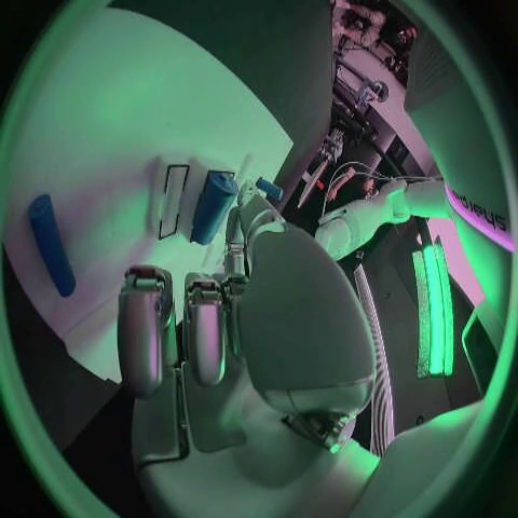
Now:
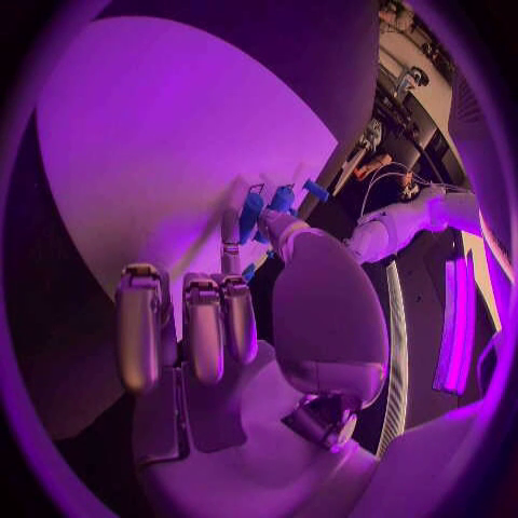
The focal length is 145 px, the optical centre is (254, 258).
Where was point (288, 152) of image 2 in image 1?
[228, 137]
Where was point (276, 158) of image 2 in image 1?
[212, 141]
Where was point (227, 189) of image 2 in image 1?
[148, 170]
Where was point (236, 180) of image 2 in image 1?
[160, 161]
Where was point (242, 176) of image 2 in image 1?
[166, 156]
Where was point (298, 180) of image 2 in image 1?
[248, 177]
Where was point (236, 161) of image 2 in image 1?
[156, 135]
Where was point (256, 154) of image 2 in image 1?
[182, 131]
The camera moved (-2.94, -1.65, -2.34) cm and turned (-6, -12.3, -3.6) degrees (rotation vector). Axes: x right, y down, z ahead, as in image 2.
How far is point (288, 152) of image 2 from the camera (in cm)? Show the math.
Same point in image 1: (228, 137)
Lens distortion: too large to triangulate
Depth ≈ 13.3 cm
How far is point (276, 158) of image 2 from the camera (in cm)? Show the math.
Same point in image 1: (212, 141)
Lens distortion: too large to triangulate
Depth ≈ 12.5 cm
